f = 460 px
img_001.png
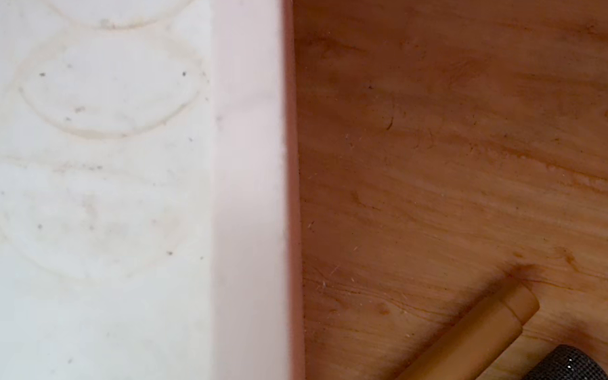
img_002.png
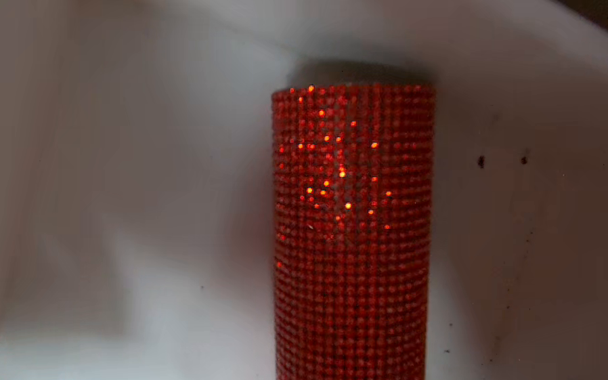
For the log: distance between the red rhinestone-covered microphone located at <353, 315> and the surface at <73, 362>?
The distance separating the red rhinestone-covered microphone located at <353, 315> and the surface at <73, 362> is roughly 3.2 in.
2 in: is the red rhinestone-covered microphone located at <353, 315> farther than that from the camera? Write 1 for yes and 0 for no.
1
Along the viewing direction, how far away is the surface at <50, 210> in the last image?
The z-distance from the camera to the surface at <50, 210> in the last image is 4.6 in.
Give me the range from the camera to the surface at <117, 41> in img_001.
The depth of the surface at <117, 41> in img_001 is 4.8 in.
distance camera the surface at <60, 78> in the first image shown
From where the picture was taken, the surface at <60, 78> in the first image shown is about 4.7 in away.
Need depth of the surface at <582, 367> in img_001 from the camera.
The distance between the lens and the surface at <582, 367> in img_001 is 12.1 in.
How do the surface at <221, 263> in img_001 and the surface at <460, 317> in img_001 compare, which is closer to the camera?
Between the surface at <221, 263> in img_001 and the surface at <460, 317> in img_001, the one that comes first in depth is the surface at <221, 263> in img_001.
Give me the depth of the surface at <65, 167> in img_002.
In camera coordinates, the surface at <65, 167> in img_002 has a depth of 4.6 in.
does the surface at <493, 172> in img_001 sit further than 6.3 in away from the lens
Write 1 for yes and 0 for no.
1
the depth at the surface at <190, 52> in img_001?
The range from the camera to the surface at <190, 52> in img_001 is 4.8 in.
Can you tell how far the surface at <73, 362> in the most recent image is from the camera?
The surface at <73, 362> in the most recent image sits 4.9 in from the camera.
